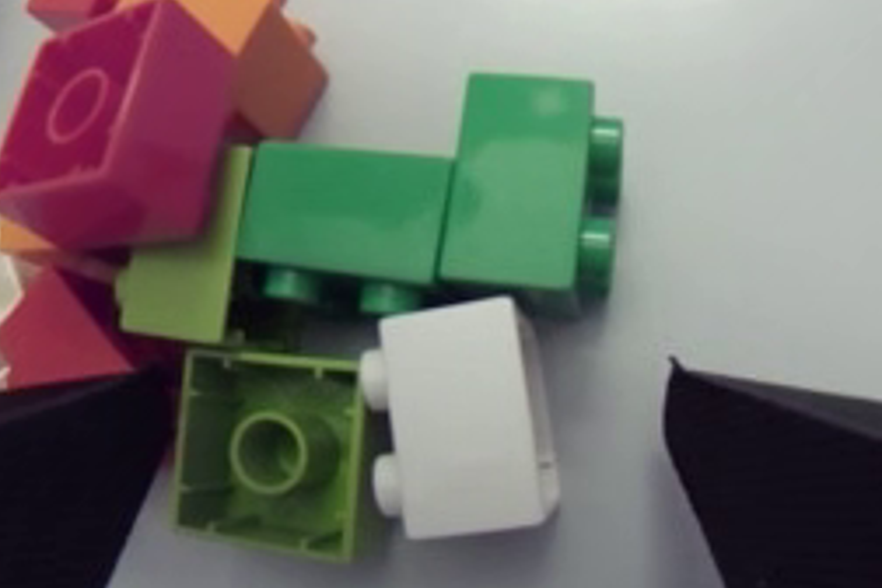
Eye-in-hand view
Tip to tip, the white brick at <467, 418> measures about 3.1 centimeters.
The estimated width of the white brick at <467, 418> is 2.1 centimeters.
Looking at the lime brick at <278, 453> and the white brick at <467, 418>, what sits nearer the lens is the white brick.
